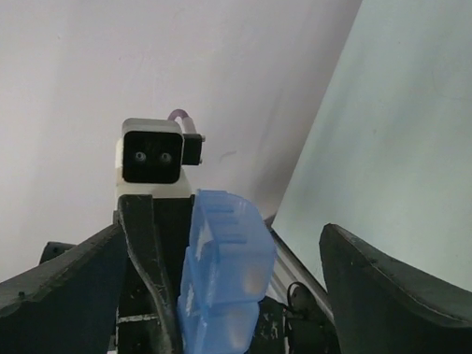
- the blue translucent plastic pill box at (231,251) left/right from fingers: Right: 0.3 centimeters
